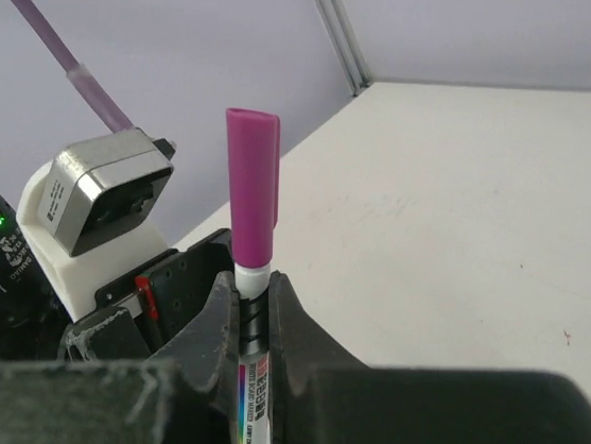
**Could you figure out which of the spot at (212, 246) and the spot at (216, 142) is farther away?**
the spot at (216, 142)

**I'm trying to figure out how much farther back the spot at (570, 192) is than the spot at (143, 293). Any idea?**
roughly 24.5 centimeters

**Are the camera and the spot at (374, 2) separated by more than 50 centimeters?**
yes

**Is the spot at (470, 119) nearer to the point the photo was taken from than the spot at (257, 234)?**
no

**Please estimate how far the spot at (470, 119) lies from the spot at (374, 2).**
roughly 26.2 centimeters

